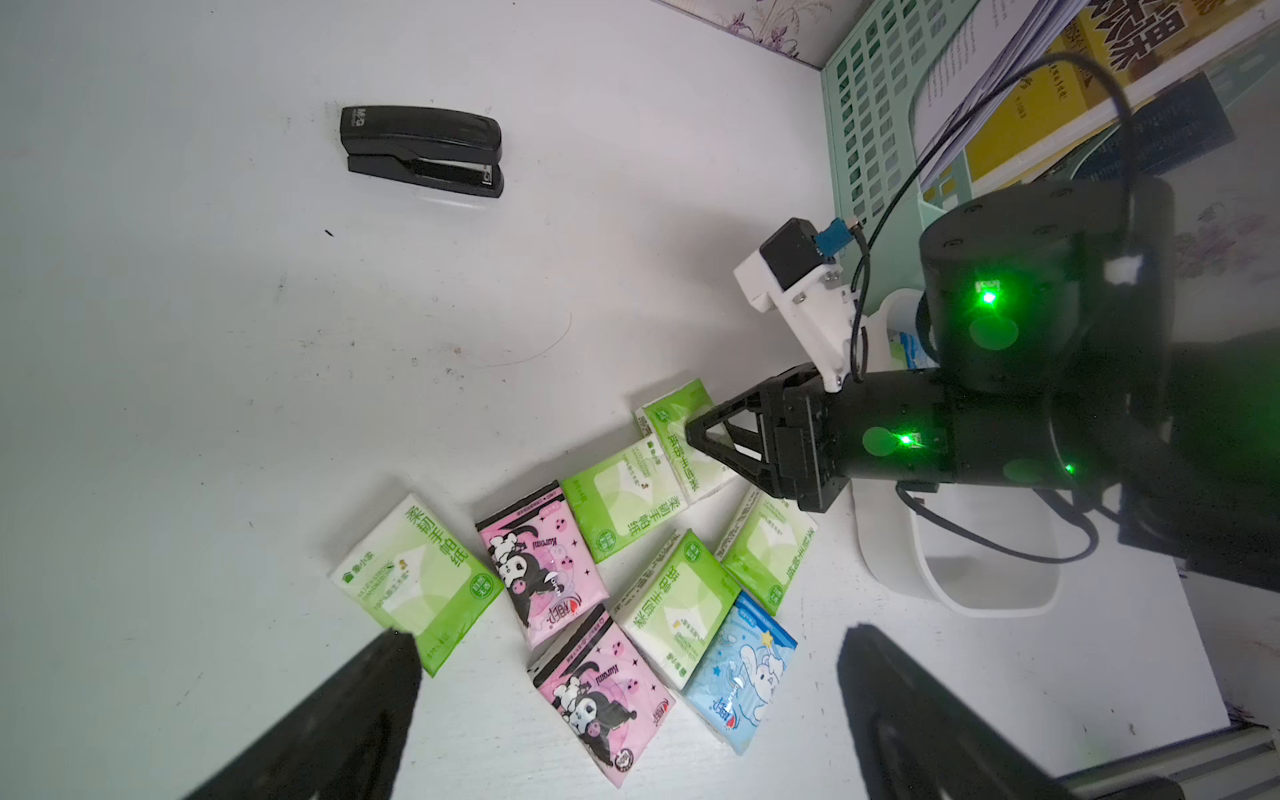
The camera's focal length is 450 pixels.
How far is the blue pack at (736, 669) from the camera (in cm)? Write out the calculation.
Actual size ~ 5.2 cm
Edges: (706, 652), (774, 692)
Size in pixels = sqrt((774 - 706)**2 + (692 - 652)**2) = 79 px
Distance from the camera = focal length * actual size / size in pixels = 450 * 5.2 / 79 = 29.6 cm
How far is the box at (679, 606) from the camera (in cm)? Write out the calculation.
Actual size ~ 7.0 cm
Edges: (643, 653), (716, 561)
Size in pixels = sqrt((716 - 643)**2 + (653 - 561)**2) = 117 px
Distance from the camera = focal length * actual size / size in pixels = 450 * 7.0 / 117 = 26.9 cm
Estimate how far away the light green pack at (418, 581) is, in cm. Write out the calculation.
Actual size ~ 7.1 cm
Edges: (369, 534), (468, 629)
Size in pixels = sqrt((468 - 369)**2 + (629 - 534)**2) = 137 px
Distance from the camera = focal length * actual size / size in pixels = 450 * 7.1 / 137 = 23.3 cm
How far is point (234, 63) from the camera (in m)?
0.309
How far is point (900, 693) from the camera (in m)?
0.076
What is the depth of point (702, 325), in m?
0.383
